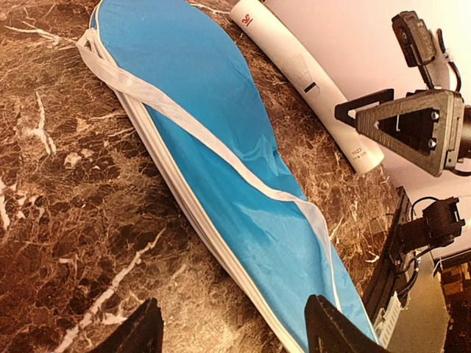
1. Q: lateral offset of the white strap from the end effector's fingertips.
left: 10.3 cm
2. my fingertips and the blue fabric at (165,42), less than 13 cm apart? (Y/N)
N
3. how far forward must the claw go to be level with the white strap
~15.3 cm
4. tell me up or down in the wrist image to point at the white strap
up
